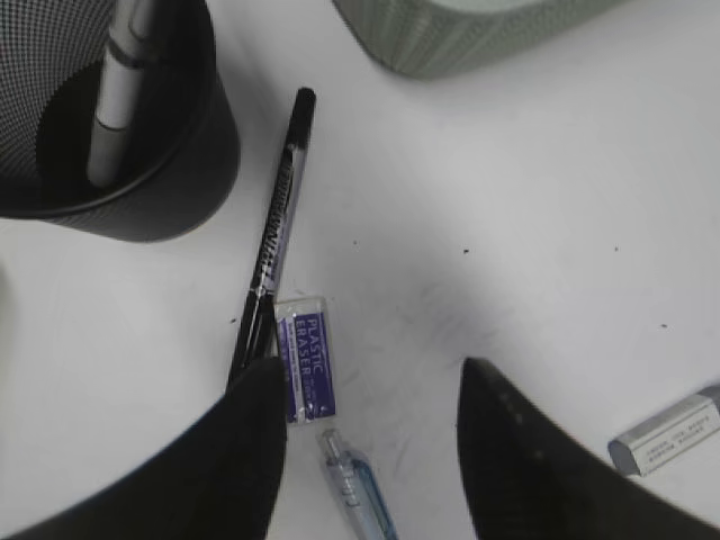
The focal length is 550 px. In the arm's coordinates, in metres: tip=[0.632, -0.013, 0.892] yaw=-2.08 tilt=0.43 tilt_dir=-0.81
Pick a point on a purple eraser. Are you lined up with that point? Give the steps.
Purple eraser: at (306, 358)
Spot straight below the gripper: (332, 344)
Error right in the image: about -0.011 m
Error up in the image: about -0.005 m
Image right, in the arm's axes = (cos(yaw), sin(yaw)) = (cos(-2.08), sin(-2.08)) = (-0.487, -0.873)
Image up, in the arm's axes = (-sin(yaw), cos(yaw)) = (0.873, -0.487)
Move = error right * image right + error up * image up = -0.011 * (-0.487, -0.873) + (-0.005) * (0.873, -0.487) = (0.001, 0.012) m
Goal = tip + move = (0.632, -0.013) + (0.001, 0.012) = (0.633, -0.001) m
Length of the move = sqrt(0.001^2 + 0.012^2) = 0.012 m
Lined up (within 0.02 m)? 0.012 < 0.02, so yes
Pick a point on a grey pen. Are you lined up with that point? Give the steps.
Grey pen: at (114, 101)
Spot straight below the gripper: (332, 344)
Error right in the image: about -0.070 m
Error up in the image: about 0.080 m
Image right, in the arm's axes = (cos(yaw), sin(yaw)) = (cos(-2.08), sin(-2.08)) = (-0.487, -0.873)
Image up, in the arm's axes = (-sin(yaw), cos(yaw)) = (0.873, -0.487)
Move = error right * image right + error up * image up = -0.070 * (-0.487, -0.873) + 0.080 * (0.873, -0.487) = (0.104, 0.022) m
Goal = tip + move = (0.632, -0.013) + (0.104, 0.022) = (0.736, 0.009) m
Length of the move = sqrt(0.104^2 + 0.022^2) = 0.106 m
Lined up (within 0.02 m)? 0.106 >= 0.02, so no
